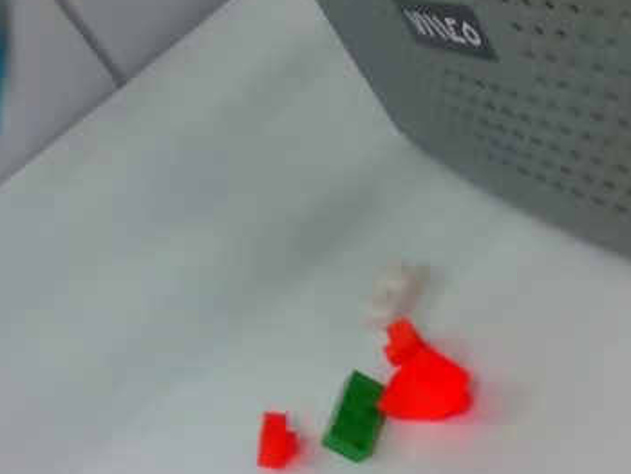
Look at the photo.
Question: Estimate the camera's range to pixel (185, 371). Report lengths in cm.
Answer: 50.5 centimetres

Question: Which is further off, pixel (624, 20) or pixel (282, 75)?
Answer: pixel (282, 75)

Question: Distance from pixel (167, 89) to pixel (293, 53), in cm?
Answer: 11.6 centimetres

Question: When you look at this photo, can you tell me which of the two, pixel (279, 248) or pixel (167, 89), is positioned farther away from the camera that took it?
Answer: pixel (167, 89)

Question: What's the distance to pixel (118, 241) from the camera position, in cm?
Answer: 63.9 centimetres

Question: How much distance separates the camera from pixel (293, 53), in cm?
Answer: 69.9 centimetres

